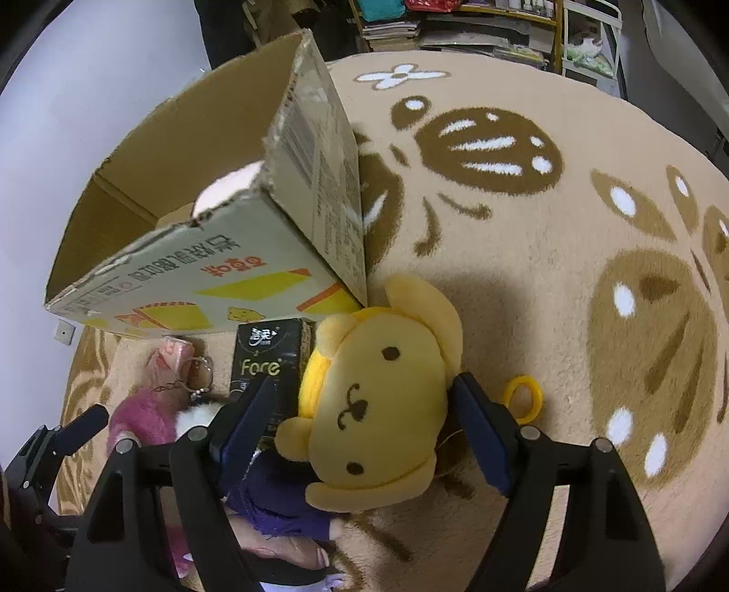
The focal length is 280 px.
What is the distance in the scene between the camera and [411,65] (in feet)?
0.887

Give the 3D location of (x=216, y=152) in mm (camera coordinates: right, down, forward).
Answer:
(-123, -125, 187)

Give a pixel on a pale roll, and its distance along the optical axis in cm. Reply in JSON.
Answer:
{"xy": [227, 186], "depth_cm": 10.3}

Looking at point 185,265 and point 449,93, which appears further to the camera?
point 449,93

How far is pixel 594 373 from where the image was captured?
0.110 m

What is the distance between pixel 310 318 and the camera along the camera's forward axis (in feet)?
0.503

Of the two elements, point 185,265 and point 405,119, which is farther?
point 405,119

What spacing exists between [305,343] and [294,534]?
10.5cm

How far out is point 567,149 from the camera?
161mm

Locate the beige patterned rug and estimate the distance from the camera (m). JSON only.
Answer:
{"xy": [569, 273], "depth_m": 0.132}

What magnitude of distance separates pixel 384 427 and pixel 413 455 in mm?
17

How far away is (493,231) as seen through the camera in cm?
15.5

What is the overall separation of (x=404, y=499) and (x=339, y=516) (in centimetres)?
4.4

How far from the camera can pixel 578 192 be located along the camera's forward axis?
0.146 metres

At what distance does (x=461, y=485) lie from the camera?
0.367ft

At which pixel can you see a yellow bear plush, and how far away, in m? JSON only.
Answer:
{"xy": [377, 401], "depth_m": 0.098}

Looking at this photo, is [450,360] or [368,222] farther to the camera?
[368,222]

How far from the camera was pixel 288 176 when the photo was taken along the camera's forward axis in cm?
7.4

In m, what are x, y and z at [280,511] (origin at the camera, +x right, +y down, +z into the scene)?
(-0.040, 0.102, 0.104)
